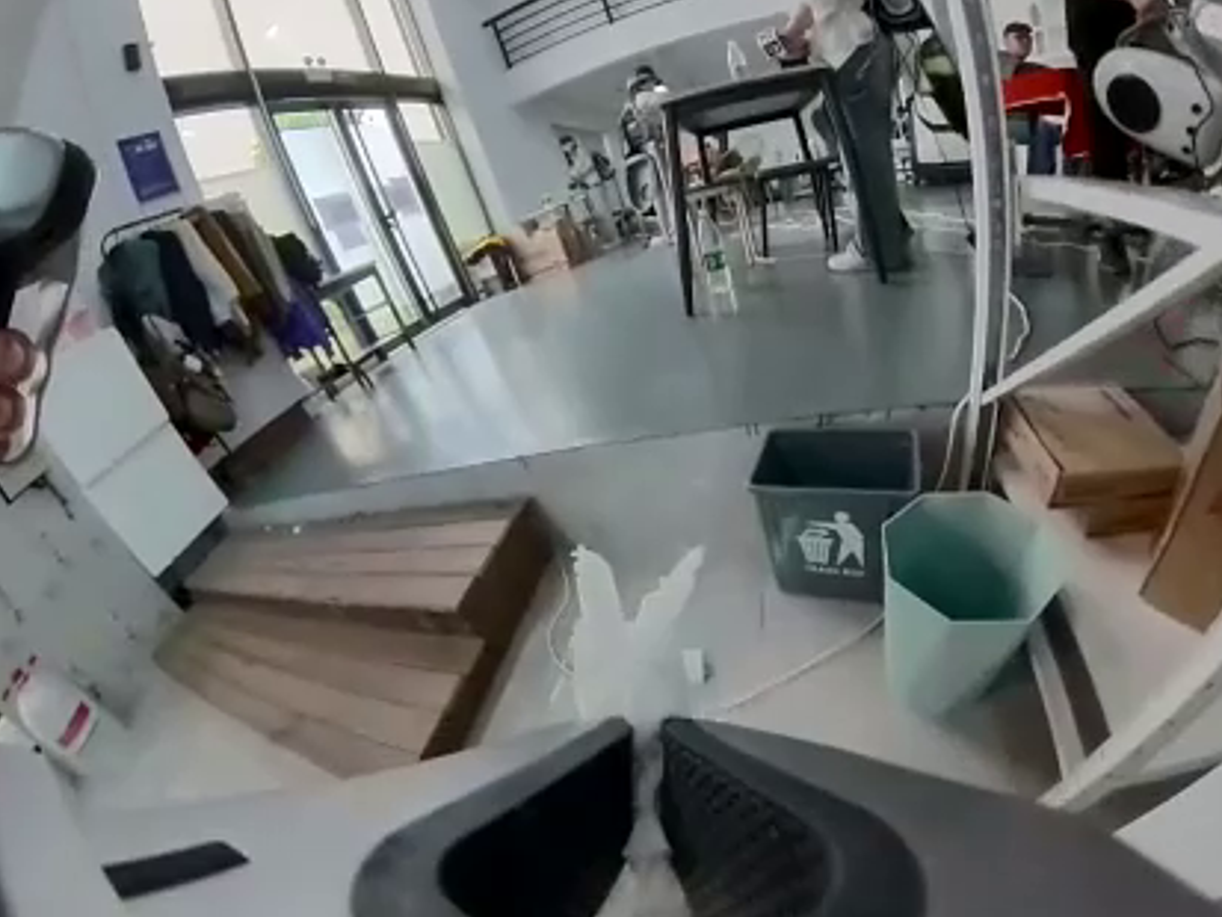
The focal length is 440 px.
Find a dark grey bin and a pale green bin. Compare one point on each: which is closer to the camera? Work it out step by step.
Dark grey bin: at (815, 542), depth ≈ 72.5 cm
Pale green bin: at (971, 566), depth ≈ 56.8 cm
Comparison: 56.8 < 72.5
Answer: pale green bin
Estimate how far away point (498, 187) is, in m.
4.592
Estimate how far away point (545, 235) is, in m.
4.584
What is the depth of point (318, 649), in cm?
98.9
